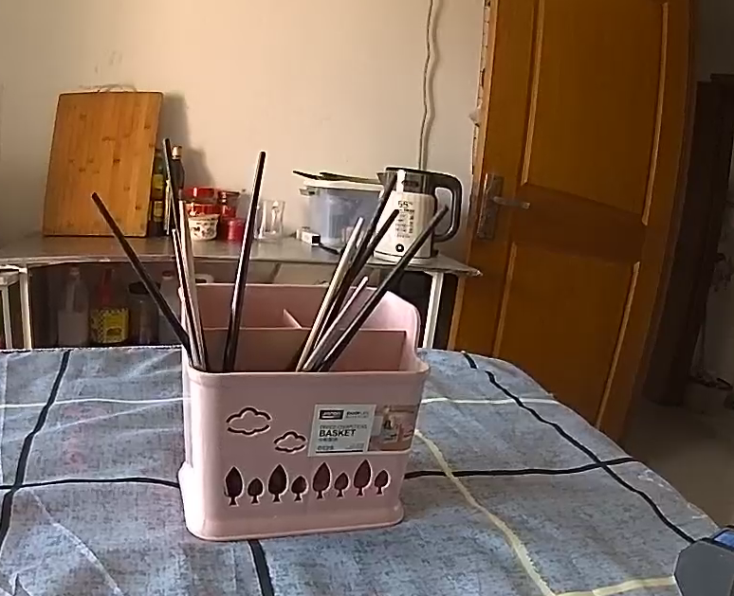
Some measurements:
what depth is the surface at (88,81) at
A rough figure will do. It's roughly 152 cm from the lens.
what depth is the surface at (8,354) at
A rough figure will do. It's roughly 59 cm from the lens.
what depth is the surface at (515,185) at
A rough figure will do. It's roughly 161 cm from the lens.
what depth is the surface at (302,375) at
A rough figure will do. It's roughly 32 cm from the lens.
